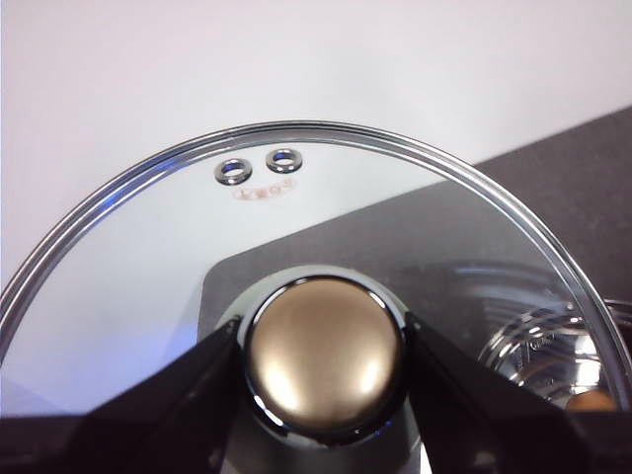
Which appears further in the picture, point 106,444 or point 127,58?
point 127,58

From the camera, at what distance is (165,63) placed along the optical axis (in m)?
0.650

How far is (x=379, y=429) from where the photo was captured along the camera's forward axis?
10.3 centimetres

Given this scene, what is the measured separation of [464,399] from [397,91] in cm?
71.5

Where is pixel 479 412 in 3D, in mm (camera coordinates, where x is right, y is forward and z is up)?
(28, 80, -31)

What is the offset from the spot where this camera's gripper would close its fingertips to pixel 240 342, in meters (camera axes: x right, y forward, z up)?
(-0.021, -0.018, 0.000)

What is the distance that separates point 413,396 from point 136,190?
0.413ft

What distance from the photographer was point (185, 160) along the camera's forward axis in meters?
0.179

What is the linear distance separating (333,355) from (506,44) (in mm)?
747

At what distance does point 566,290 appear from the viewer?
17.2 cm

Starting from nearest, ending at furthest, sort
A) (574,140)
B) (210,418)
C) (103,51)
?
(210,418)
(103,51)
(574,140)

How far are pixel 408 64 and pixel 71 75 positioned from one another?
0.491 metres

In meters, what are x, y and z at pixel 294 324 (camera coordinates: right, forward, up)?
(-0.007, 0.108, -0.021)

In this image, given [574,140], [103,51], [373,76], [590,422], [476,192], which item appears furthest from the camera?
[574,140]

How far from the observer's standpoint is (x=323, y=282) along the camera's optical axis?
112 mm

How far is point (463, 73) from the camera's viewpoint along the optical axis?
0.735 metres

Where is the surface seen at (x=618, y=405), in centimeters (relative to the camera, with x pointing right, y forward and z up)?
(10.2, 15.4, -5.8)

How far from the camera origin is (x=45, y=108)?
0.612 m

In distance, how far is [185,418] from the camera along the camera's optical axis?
0.085m

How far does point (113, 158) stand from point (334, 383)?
0.667 meters

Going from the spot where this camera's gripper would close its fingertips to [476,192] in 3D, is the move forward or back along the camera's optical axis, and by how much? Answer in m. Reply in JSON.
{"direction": "forward", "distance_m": 0.046}

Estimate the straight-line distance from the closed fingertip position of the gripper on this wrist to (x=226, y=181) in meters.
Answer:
0.084

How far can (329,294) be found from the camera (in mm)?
111

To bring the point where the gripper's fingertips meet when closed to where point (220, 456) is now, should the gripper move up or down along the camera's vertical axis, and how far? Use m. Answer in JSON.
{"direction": "down", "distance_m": 0.025}

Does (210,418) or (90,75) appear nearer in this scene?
(210,418)

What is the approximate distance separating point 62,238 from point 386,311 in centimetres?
12.3

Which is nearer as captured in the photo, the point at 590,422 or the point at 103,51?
the point at 590,422
